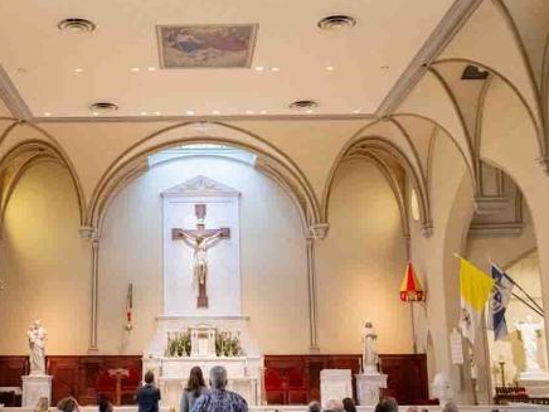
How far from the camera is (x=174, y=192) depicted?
23876mm

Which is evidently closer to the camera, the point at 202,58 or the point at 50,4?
the point at 50,4

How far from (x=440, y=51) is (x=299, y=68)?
2.47 m

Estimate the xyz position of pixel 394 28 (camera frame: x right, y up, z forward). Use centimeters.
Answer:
(185, 276, 1370)

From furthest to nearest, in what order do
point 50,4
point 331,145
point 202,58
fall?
point 331,145 > point 202,58 > point 50,4

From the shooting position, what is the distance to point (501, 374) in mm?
23428

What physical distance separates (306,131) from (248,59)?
5453 mm

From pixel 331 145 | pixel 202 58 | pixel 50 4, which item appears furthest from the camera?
pixel 331 145

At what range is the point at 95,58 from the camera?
47.8ft

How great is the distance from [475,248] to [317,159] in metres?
4.39

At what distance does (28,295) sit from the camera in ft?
74.8

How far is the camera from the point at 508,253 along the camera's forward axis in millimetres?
22123

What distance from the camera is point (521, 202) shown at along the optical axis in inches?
869

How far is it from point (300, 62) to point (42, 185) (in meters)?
10.8

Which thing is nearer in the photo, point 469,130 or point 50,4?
point 50,4

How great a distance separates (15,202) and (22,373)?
4578mm

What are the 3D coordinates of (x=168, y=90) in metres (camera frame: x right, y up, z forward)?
(-2.05, 2.24, 16.63)

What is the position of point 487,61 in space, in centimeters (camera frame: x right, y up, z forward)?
(336, 231, 1422)

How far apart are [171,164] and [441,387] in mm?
10099

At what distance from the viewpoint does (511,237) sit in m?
22.1

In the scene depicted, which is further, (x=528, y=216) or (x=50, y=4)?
(x=528, y=216)

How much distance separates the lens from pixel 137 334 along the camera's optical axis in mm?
23117

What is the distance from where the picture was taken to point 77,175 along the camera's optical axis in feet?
71.1
